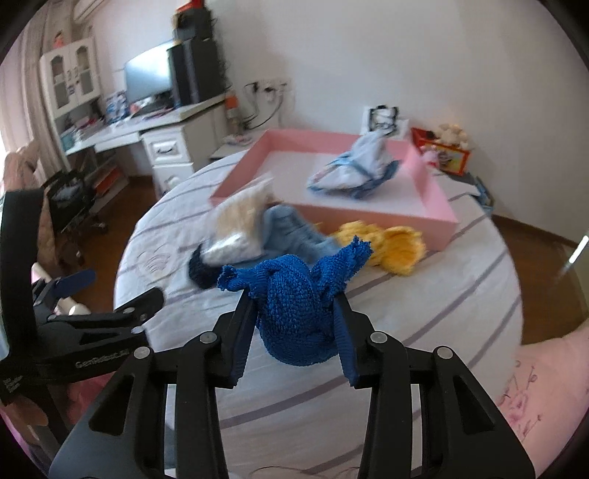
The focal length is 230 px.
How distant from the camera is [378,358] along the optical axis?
0.065 m

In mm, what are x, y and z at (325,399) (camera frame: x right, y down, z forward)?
(25, 122, 139)

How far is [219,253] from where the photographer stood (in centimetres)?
19.3

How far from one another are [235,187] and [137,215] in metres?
1.727

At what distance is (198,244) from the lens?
26.0 cm

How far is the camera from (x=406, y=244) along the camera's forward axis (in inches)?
8.46

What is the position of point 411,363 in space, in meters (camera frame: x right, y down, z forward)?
(0.041, 0.043, 0.062)

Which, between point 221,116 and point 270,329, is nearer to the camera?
point 270,329

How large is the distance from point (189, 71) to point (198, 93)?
14.5 centimetres

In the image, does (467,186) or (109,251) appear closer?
(467,186)

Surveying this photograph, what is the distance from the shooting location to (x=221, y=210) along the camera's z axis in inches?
8.49

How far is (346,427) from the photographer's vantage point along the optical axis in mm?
120

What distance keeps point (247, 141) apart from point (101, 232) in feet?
4.864

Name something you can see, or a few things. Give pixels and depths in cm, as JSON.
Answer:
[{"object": "blue knitted cloth", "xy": [295, 317], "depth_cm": 9.9}]

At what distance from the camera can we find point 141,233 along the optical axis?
0.280m

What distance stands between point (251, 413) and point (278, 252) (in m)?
0.144

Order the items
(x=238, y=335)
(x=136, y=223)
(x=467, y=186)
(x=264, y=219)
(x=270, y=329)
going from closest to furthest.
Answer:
(x=238, y=335) → (x=270, y=329) → (x=264, y=219) → (x=467, y=186) → (x=136, y=223)

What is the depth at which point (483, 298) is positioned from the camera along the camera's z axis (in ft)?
0.601
